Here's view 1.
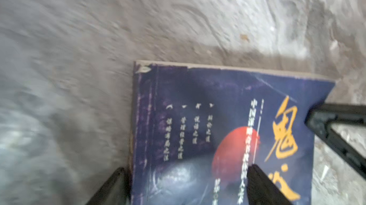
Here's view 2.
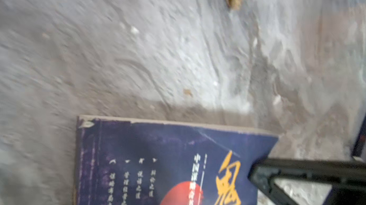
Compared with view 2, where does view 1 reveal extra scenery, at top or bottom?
Bottom
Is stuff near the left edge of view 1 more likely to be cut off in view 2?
Yes
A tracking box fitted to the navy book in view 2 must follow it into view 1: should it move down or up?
Up
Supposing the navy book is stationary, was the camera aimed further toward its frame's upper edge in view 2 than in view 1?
Yes
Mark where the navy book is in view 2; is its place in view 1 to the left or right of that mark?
Right
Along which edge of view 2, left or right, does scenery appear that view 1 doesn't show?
Right
